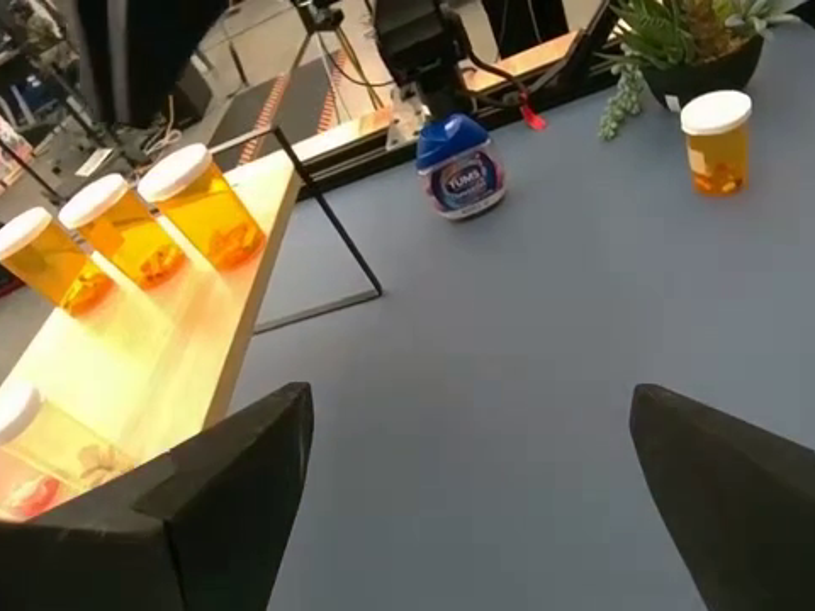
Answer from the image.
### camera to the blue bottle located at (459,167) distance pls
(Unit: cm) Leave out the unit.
49.3

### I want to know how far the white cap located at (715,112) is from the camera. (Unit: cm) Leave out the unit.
39.0

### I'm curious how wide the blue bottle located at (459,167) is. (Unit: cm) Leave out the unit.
6.6

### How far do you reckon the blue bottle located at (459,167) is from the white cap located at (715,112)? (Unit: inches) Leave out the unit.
8.1

